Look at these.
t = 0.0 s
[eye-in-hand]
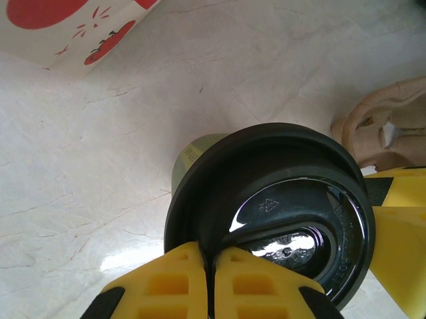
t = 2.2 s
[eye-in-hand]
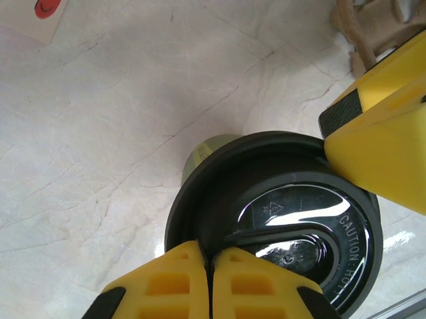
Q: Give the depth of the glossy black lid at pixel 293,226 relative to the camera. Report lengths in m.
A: Around 0.088 m
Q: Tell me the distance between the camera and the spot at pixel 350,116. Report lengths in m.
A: Around 0.122 m
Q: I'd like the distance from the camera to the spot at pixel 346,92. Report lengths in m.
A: Around 0.127 m
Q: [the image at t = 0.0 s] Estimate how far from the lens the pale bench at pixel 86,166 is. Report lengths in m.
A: Around 0.179 m
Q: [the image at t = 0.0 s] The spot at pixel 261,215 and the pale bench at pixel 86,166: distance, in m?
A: Around 0.140 m
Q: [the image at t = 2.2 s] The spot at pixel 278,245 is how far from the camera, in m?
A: Around 0.092 m
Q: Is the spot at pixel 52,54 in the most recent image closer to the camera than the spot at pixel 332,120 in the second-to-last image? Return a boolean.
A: True
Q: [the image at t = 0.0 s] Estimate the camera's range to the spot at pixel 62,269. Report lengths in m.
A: Around 0.192 m
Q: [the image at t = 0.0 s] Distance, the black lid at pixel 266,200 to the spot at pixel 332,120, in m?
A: Around 0.159 m
